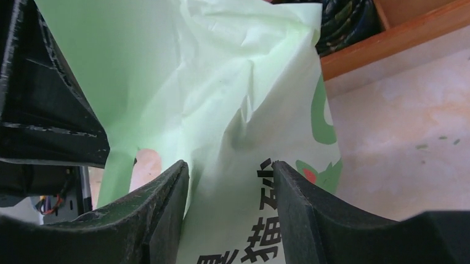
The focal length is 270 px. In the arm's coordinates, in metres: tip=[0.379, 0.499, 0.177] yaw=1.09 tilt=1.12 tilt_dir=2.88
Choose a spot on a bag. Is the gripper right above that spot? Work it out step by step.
Bag: at (223, 108)
Spot straight below the gripper: (232, 165)
Error right in the picture ≈ 0.002 m
Error up in the picture ≈ 0.028 m
Picture right, in the arm's axes = (cos(yaw), sin(yaw)) = (cos(1.09), sin(1.09)) = (0.462, 0.887)
Picture up, in the arm's axes = (-sin(yaw), cos(yaw)) = (-0.887, 0.462)
Move = error right × picture right + error up × picture up = 0.002 × (0.462, 0.887) + 0.028 × (-0.887, 0.462) = (-0.024, 0.015) m
Goal = tip + move = (0.379, 0.499) + (-0.024, 0.015) = (0.355, 0.514) m
Length of the move = √((-0.024)² + 0.015²) = 0.028 m
Lined up (within 0.02 m)? 0.028 ≥ 0.02, so no
